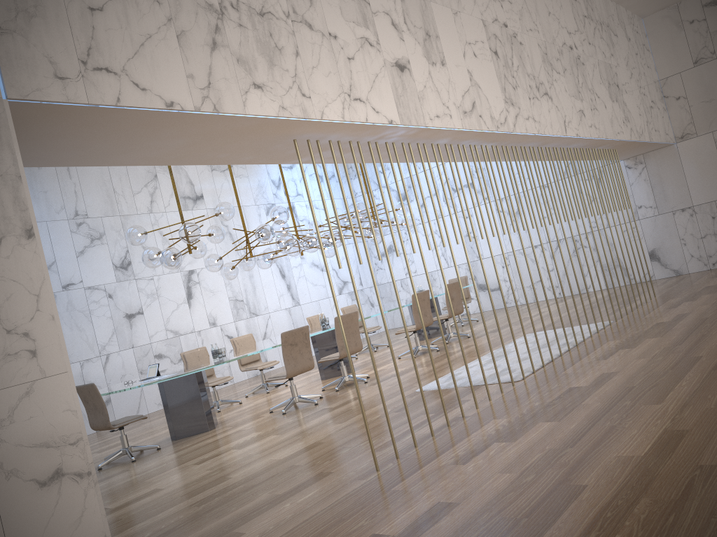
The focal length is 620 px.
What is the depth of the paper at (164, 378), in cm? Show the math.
Opposite edges: (145, 379), (177, 377)
Actual size ≈ 39.0 cm
Apparent size = sqrt((177 - 145)^2 + (379 - 377)^2) = 32 px
Depth = focal length * actual size / apparent size = 620 * 39.0 / 32 = 755.6 cm
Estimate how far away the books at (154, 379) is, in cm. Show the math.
Opposite edges: (140, 382), (172, 375)
Actual size ≈ 39.7 cm
Apparent size = sqrt((172 - 140)^2 + (382 - 375)^2) = 33 px
Depth = focal length * actual size / apparent size = 620 * 39.7 / 33 = 745.9 cm
